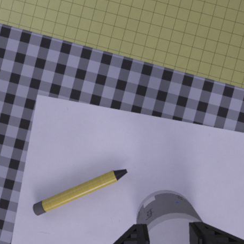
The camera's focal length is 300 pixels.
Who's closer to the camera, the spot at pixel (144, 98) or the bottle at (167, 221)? the bottle at (167, 221)
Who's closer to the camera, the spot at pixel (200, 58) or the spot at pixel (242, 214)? the spot at pixel (242, 214)
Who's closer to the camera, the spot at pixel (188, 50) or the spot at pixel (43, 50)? the spot at pixel (43, 50)
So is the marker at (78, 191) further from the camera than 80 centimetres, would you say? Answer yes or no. no
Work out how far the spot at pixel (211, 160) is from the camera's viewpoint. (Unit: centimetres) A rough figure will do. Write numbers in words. thirty-five centimetres
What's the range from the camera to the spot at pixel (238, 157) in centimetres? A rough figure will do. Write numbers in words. thirty-five centimetres
